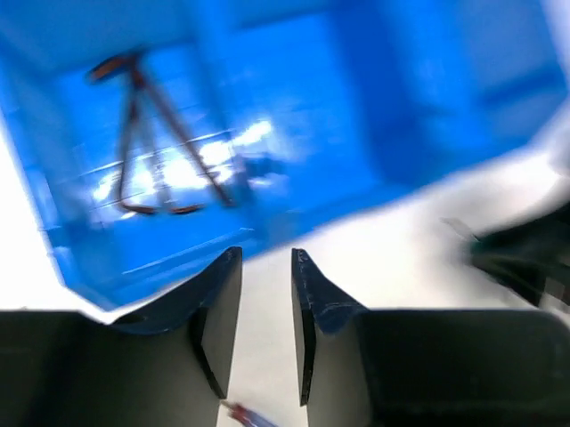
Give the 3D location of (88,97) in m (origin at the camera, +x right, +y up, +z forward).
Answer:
(-0.179, 0.113, 0.328)

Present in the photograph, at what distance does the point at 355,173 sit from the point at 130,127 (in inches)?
9.31

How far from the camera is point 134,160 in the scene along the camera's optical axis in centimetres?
33.5

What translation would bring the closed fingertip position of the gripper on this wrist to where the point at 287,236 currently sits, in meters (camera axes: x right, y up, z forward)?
(0.013, 0.000, 0.160)

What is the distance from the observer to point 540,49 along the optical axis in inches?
12.82

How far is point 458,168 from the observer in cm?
35.7

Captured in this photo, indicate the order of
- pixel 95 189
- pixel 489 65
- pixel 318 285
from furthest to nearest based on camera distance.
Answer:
pixel 489 65 > pixel 95 189 > pixel 318 285

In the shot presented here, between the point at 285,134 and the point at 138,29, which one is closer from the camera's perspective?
the point at 138,29

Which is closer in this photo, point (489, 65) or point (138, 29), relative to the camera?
point (138, 29)

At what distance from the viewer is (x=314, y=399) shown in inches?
2.63

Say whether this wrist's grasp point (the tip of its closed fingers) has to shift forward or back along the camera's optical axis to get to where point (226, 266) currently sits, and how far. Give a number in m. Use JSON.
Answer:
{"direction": "back", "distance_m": 0.032}

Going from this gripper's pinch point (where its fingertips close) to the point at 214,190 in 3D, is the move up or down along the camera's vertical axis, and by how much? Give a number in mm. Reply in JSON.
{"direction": "up", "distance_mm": 43}

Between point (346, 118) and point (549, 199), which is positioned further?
point (549, 199)

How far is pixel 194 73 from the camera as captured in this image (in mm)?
347

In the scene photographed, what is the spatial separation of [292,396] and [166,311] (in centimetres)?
34.0

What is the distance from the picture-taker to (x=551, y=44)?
316mm

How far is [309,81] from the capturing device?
1.233ft

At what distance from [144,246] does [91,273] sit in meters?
0.087

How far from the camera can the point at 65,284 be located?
0.740 ft

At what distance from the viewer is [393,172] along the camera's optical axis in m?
0.354

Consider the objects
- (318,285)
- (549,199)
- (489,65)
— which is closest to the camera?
(318,285)

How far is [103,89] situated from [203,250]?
7.13 inches

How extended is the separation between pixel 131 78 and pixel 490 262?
39.5 centimetres

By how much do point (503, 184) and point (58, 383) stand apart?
504 mm

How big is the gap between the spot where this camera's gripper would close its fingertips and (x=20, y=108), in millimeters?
204

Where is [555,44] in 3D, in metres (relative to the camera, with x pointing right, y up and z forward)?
(0.251, 0.157, 0.314)

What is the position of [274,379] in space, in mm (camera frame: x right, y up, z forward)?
(-4, -172, 367)
